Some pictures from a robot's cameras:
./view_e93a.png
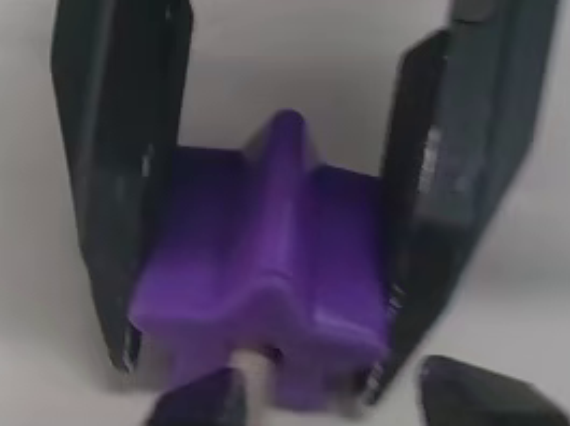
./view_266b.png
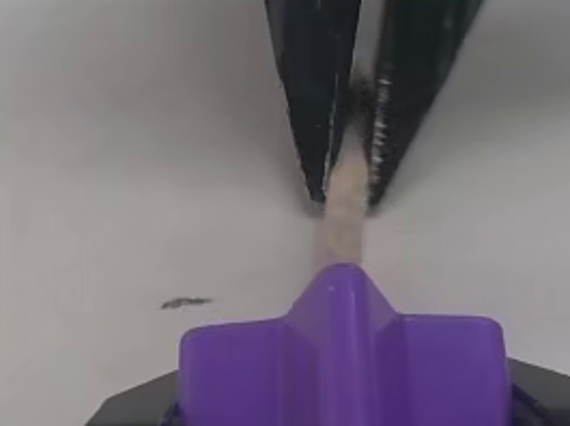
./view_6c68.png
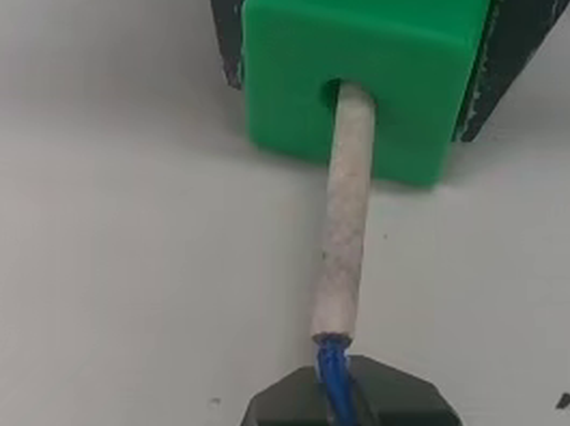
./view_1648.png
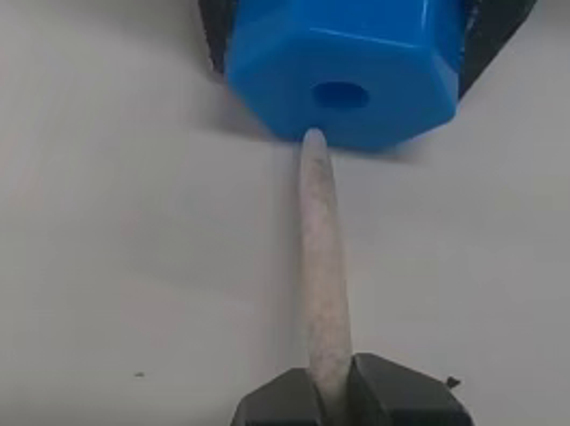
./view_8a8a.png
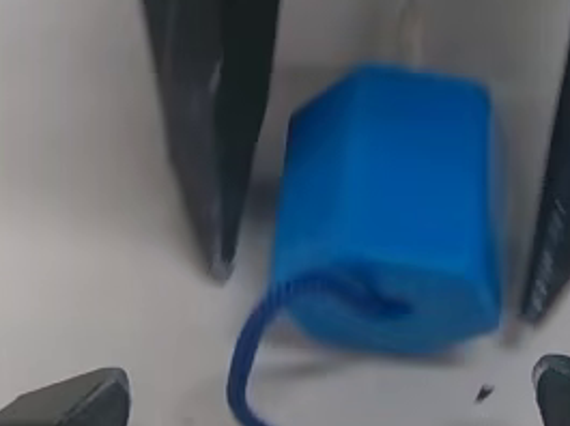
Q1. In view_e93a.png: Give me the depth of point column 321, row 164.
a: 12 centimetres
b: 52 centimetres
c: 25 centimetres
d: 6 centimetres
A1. a

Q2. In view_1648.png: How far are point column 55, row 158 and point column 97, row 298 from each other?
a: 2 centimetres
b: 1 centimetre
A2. a

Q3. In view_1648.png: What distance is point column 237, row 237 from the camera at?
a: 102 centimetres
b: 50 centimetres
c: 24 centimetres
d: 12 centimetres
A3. d

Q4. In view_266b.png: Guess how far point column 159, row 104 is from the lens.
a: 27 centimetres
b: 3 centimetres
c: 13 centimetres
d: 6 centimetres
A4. c

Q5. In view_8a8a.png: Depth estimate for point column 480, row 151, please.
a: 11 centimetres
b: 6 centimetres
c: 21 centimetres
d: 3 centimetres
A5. a

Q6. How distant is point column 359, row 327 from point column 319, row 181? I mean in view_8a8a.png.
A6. 2 centimetres

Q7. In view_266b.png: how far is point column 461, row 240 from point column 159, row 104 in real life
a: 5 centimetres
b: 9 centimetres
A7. a

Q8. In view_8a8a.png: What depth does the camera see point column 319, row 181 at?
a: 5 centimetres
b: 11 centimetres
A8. b

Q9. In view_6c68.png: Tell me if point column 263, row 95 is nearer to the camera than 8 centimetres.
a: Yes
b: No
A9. b

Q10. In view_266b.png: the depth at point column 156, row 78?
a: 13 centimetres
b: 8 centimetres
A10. a

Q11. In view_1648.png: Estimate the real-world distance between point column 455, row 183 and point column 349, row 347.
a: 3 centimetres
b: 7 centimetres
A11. a

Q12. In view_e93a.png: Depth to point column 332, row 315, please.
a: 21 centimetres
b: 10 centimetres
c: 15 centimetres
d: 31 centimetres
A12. b

